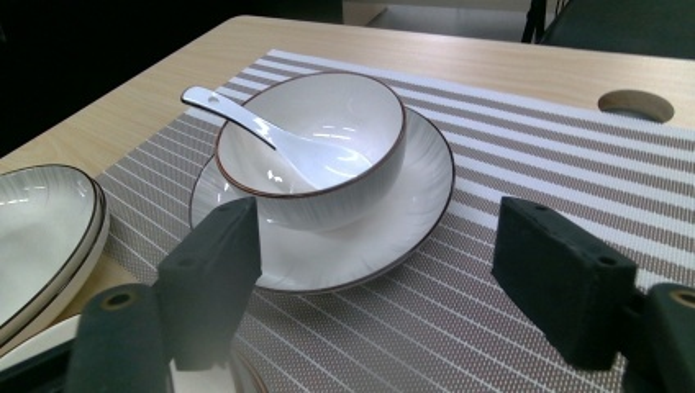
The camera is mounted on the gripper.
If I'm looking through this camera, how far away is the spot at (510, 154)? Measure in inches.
Around 10.6 inches.
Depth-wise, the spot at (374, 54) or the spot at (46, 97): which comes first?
The spot at (374, 54).
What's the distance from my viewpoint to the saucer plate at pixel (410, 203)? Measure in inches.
Around 9.5 inches.
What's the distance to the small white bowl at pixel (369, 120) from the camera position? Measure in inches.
Around 9.3 inches.
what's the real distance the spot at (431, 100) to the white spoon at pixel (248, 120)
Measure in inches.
Around 7.1 inches.
